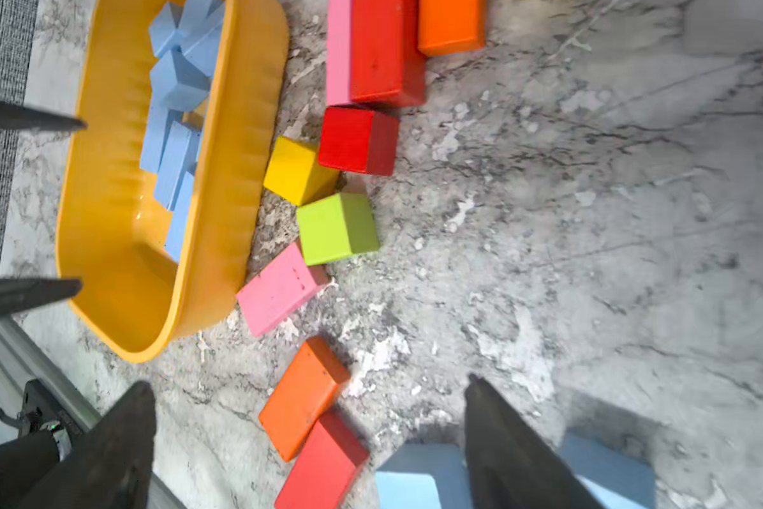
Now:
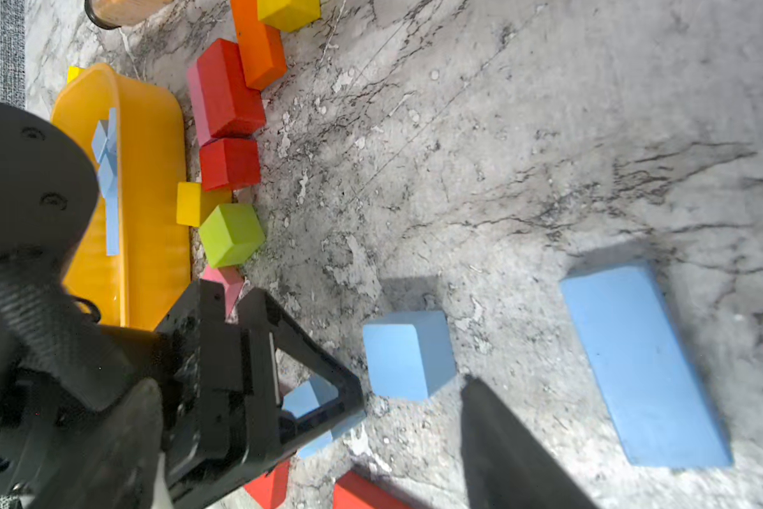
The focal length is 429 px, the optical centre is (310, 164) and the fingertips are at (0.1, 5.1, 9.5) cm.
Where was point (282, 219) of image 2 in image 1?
[414, 237]
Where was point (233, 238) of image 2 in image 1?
[352, 243]
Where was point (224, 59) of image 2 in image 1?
[401, 1]
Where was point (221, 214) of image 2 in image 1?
[341, 205]
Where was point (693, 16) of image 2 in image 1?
out of view
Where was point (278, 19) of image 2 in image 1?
out of view
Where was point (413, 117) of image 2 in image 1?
[701, 204]
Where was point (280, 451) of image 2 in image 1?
out of view
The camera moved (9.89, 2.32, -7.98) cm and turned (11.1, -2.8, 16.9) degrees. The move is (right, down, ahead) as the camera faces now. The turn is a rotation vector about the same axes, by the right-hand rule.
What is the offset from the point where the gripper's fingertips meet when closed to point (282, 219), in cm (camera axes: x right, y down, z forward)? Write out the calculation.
In image 1: (414, 237)
Lens distortion: small
Without the rotation = (414, 237) rotated by (-11.1, 2.8, -16.9) degrees = (472, 287)
Disparity in x = 472 − 282 = 190 px
Pixels from centre = 472 − 310 = 162 px
Depth = (focal length × move right − pixels from centre × move ahead) ÷ disparity = (429 × 9.89 − 162 × (-7.98)) ÷ 190 = (4242.81 − (-1292.76)) ÷ 190 = 5535.57 ÷ 190 = 29.1 cm
Right of the camera ≈ -1.9 cm
Down from the camera ≈ 3.4 cm
Offset = (right, down, depth) − fingertips = (-1.9, 3.4, 29.1) − (0.1, 5.1, 9.5) = (-2.0, -1.7, 19.6) cm
Between the fingers? no
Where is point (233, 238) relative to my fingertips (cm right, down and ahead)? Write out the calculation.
In image 1: (352, 243)
Lens distortion: small
Without the rotation = (352, 243) rotated by (-11.1, 2.8, -16.9) degrees = (411, 313)
Disparity in x = 411 − 233 = 178 px
Pixels from centre = 411 − 310 = 101 px
Depth = (focal length × move right − pixels from centre × move ahead) ÷ disparity = (429 × 9.89 − 101 × (-7.98)) ÷ 178 = (4242.81 − (-805.98)) ÷ 178 = 5048.79 ÷ 178 = 28.4 cm
Right of the camera ≈ -5.1 cm
Down from the camera ≈ 4.5 cm
Offset = (right, down, depth) − fingertips = (-5.1, 4.5, 28.4) − (0.1, 5.1, 9.5) = (-5.2, -0.6, 18.9) cm
Between the fingers? no
